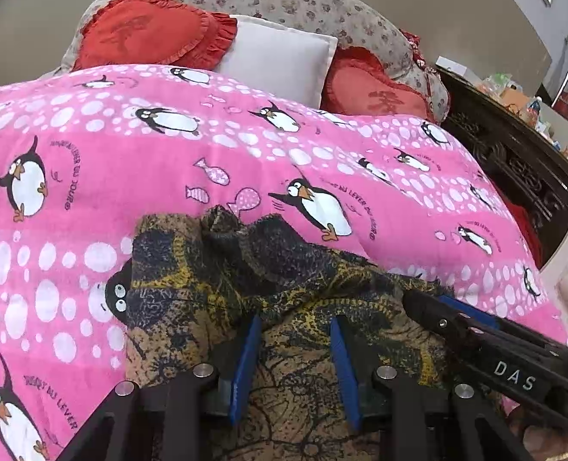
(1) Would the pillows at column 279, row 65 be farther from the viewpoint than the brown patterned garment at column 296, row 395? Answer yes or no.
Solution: Yes.
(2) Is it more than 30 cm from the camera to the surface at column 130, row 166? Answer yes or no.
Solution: No.
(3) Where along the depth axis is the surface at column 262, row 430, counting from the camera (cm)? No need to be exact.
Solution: Approx. 8 cm.
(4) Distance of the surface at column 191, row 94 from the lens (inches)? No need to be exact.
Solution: Approx. 9 in.
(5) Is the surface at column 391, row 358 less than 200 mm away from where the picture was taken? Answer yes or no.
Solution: Yes.
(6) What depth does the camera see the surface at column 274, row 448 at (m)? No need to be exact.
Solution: Approx. 0.08 m.
